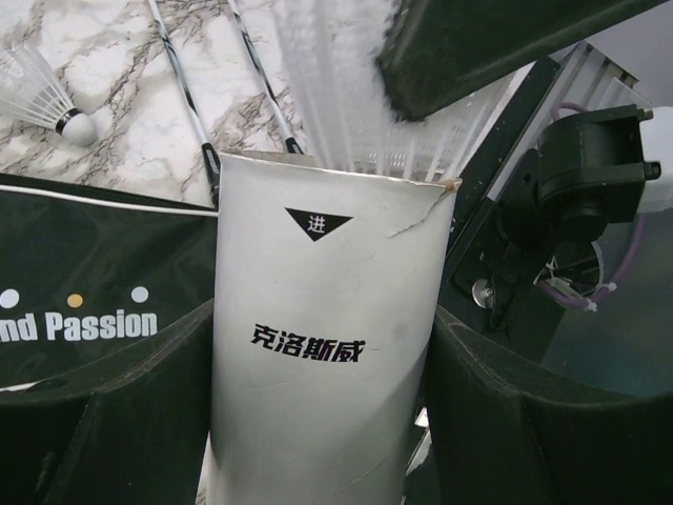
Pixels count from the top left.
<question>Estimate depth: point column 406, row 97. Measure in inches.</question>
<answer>3 in</answer>
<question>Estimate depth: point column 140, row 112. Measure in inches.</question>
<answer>15 in</answer>
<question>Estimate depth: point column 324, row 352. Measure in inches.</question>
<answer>4 in</answer>
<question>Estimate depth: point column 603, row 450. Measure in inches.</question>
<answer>2 in</answer>
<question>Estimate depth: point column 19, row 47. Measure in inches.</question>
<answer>12 in</answer>
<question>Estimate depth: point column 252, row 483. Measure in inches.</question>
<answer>4 in</answer>
